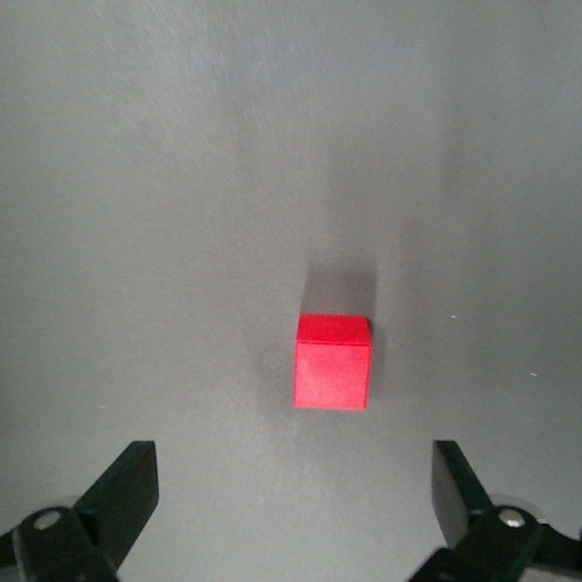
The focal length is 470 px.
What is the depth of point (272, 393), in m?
0.262
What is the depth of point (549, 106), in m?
0.214
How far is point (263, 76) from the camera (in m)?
0.213
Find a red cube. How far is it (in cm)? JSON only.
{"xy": [332, 352], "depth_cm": 21.5}
